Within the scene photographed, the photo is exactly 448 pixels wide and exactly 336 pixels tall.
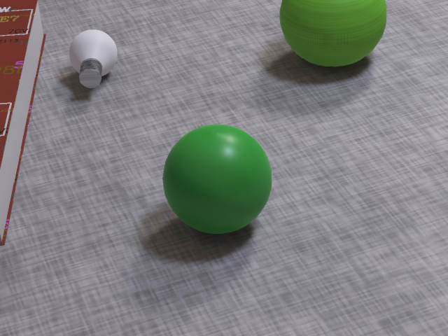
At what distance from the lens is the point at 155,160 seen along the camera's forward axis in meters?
0.676

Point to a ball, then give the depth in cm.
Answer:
(217, 178), 58.0 cm

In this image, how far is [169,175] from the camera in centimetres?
59.4

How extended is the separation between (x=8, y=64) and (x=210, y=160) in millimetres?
191

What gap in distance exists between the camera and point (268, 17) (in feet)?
2.667

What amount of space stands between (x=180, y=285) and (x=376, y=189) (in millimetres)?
127

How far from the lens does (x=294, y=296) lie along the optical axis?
0.572 meters

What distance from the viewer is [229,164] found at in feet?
1.907

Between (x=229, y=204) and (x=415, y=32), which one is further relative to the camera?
(x=415, y=32)

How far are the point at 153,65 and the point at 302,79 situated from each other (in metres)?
0.100

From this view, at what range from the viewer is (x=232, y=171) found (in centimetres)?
58.1

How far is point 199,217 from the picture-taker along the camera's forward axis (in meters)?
0.589

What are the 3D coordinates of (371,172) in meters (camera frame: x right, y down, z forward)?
(0.082, 0.003, 0.653)

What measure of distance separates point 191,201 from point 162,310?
0.057 metres

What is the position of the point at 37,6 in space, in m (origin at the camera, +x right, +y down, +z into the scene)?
(-0.126, -0.109, 0.791)

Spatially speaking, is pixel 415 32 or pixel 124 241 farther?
pixel 415 32

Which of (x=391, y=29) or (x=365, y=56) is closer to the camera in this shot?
(x=365, y=56)

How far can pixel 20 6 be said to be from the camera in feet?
2.546
